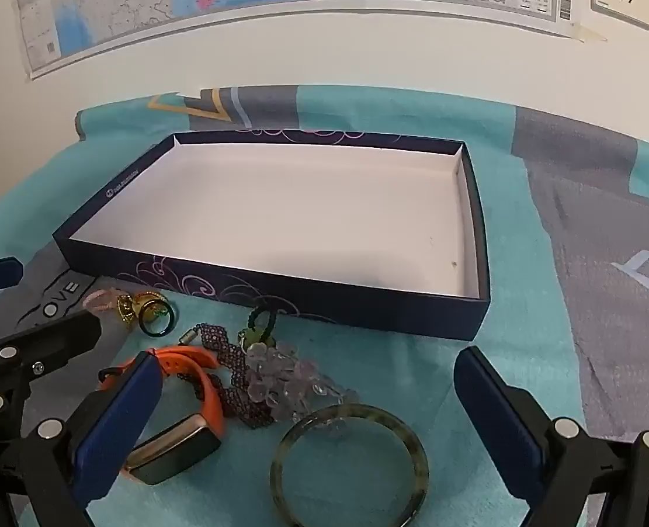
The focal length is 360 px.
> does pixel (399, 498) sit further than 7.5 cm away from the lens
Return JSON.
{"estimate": true}
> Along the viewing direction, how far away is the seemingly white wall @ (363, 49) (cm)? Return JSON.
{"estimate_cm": 35}
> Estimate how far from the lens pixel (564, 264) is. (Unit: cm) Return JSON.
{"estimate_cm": 21}
